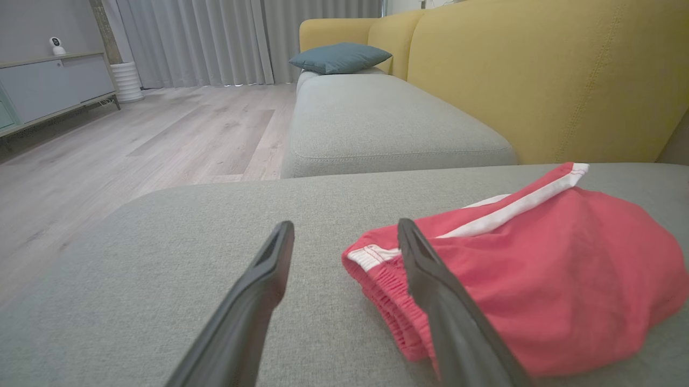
Query: How far does the camera sit from point 170,344?
Result: About 7.3 inches.
Query: Which would the camera see as farther away: the garment at 548,279 or the blue pillow at 339,56?
Result: Probably the blue pillow.
Query: is point 289,346 more distant from the lens than point 291,93
(Y/N)
Result: N.
